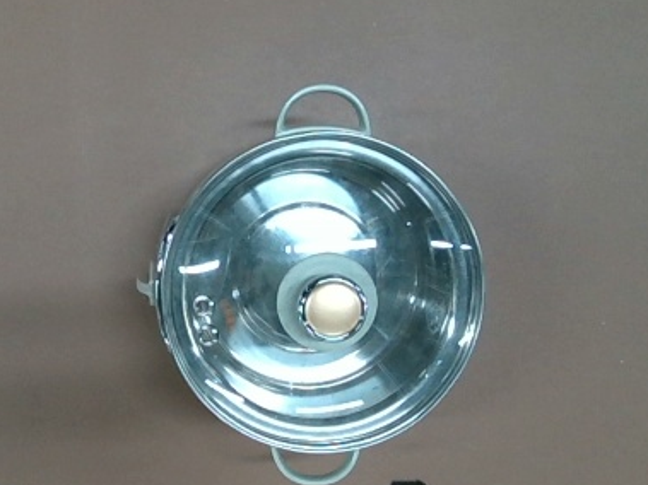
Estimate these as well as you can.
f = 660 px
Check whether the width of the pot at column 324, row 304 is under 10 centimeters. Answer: nope
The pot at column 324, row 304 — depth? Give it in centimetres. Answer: 44.2
